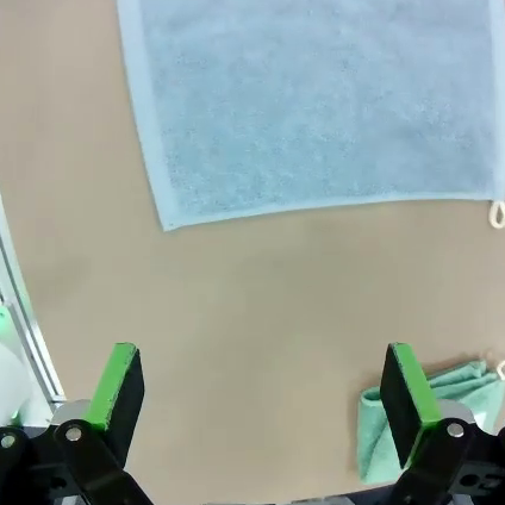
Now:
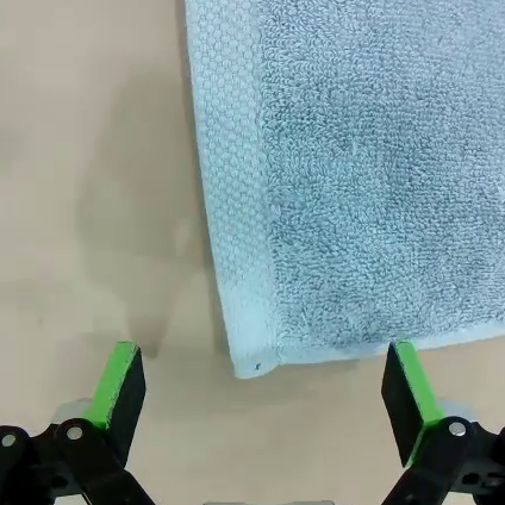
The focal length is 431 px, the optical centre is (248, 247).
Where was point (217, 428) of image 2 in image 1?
[159, 265]
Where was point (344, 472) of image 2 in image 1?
[228, 298]
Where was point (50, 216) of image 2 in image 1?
[89, 170]
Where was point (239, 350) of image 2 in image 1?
[162, 220]
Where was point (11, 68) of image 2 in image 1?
[73, 118]
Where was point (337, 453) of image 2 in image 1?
[220, 283]
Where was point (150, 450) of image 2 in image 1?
[130, 283]
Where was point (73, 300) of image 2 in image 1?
[97, 204]
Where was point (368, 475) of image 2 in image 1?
[243, 303]
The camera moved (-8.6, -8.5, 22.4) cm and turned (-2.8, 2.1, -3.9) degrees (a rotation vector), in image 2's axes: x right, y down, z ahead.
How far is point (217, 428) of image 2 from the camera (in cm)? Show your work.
Match in image 1: (159, 265)
Lens distortion: too large to triangulate
Depth by eye ≈ 17.2 cm
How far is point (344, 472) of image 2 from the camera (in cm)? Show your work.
Match in image 1: (228, 298)
Lens distortion: too large to triangulate
Depth by eye ≈ 19.3 cm
